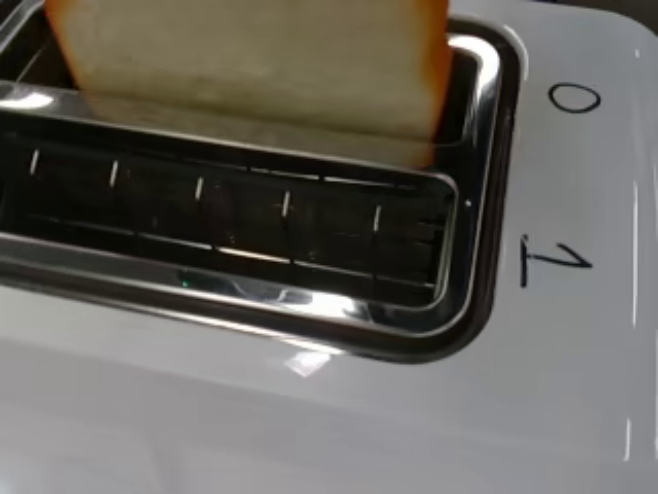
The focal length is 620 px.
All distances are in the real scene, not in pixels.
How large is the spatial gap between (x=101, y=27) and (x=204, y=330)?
8.7 cm

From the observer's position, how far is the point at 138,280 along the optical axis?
0.144 meters

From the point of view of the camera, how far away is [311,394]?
0.416ft

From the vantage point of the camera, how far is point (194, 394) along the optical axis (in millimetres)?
128

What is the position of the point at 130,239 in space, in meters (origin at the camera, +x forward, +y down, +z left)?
(0.207, -0.002, 0.066)

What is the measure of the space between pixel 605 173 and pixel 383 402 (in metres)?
0.080

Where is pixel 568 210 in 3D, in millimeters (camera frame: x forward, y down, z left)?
(148, -8, -56)

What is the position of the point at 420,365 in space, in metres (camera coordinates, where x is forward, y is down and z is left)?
(0.129, 0.024, -0.018)

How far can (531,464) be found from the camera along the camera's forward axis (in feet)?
0.383

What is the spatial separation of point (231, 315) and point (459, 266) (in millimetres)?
52

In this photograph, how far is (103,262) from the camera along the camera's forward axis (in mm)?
148

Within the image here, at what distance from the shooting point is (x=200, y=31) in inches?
6.22

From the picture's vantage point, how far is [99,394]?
130 mm

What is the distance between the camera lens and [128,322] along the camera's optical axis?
139 mm

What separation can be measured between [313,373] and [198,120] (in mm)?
83

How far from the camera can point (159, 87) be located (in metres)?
0.174

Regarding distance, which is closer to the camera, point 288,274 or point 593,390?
point 593,390

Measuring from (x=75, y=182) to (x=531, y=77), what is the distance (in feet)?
0.456

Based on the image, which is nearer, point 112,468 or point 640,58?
point 112,468

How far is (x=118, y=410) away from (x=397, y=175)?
0.086m
